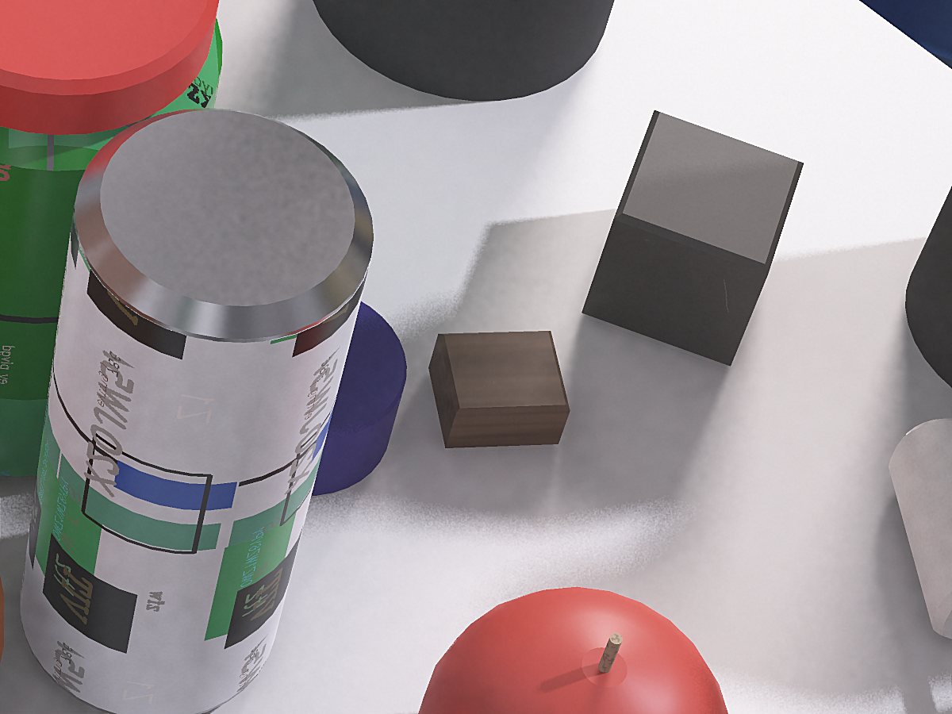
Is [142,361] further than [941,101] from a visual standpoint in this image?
No

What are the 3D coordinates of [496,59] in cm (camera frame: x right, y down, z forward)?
(0.5, -7.1, 76.3)

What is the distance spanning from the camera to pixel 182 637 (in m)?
0.623

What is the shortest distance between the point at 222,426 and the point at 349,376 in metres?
0.119

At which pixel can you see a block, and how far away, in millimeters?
[498, 389], 702 millimeters

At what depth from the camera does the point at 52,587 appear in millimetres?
627

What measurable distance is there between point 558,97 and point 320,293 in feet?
0.772

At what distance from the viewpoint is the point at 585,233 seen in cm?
75.4

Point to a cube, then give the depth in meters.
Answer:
(692, 238), 0.710 meters

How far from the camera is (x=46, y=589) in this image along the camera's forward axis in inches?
24.80

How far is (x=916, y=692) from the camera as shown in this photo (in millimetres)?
691

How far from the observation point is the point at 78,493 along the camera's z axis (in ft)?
1.962

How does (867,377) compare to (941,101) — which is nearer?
(867,377)

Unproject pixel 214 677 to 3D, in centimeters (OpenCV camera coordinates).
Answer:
(-5.2, 6.4, 64.0)

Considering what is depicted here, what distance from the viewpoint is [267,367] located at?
0.558 metres

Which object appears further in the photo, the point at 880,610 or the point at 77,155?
the point at 880,610

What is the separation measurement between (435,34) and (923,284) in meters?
0.129

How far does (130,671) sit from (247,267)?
114 mm

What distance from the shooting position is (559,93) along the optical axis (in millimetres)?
781
